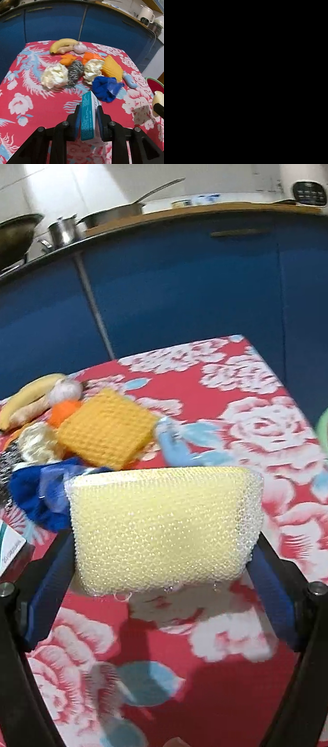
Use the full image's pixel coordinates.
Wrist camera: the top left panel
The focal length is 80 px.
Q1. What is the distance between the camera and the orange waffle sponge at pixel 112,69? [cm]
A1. 22.7 centimeters.

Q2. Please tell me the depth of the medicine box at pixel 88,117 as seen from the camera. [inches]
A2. 3.7 inches.

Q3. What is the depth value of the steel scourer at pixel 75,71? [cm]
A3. 20.1 centimeters.

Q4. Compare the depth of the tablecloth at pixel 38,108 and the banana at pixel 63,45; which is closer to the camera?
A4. The tablecloth.

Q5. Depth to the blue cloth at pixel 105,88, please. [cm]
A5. 18.2 centimeters.

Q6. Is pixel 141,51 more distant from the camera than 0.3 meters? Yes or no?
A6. Yes.

